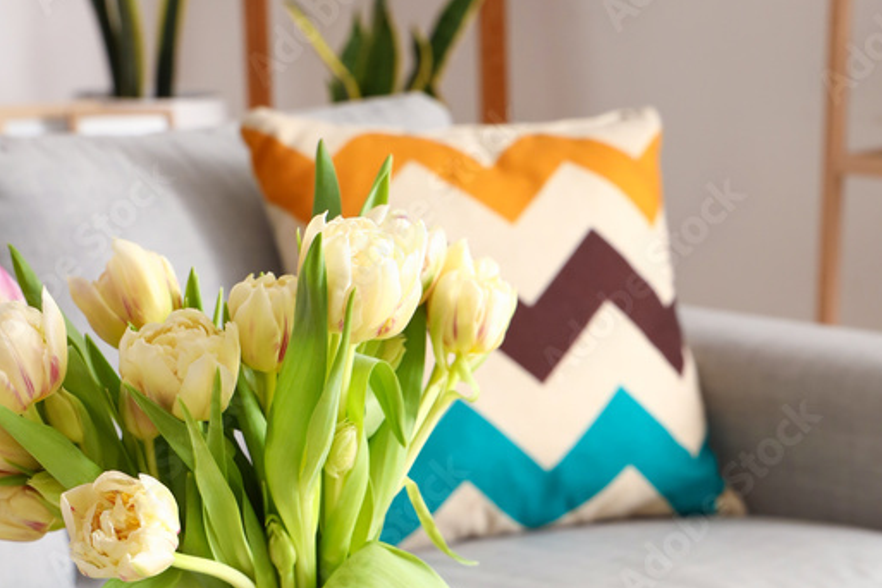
Question: How long would a straight line from the chevron patterned pillow @ (566, 329) to the spot at (11, 217) be? Measure in feet.
Answer: Best guess: 1.6ft.

Question: What's the camera depth reading for the chevron patterned pillow @ (566, 329)? Measure in feet.
Answer: 7.5ft or so.

Question: dist the spot at (287, 184) to the spot at (599, 348)? Measure in feet.
Answer: They're about 1.0ft apart.

Question: depth from camera for the spot at (287, 184)
Measure in feet.
Answer: It's roughly 7.4ft from the lens.

Question: What's the depth of the spot at (599, 348) in this frame? Measure in feet.
Answer: About 7.5ft from the camera.

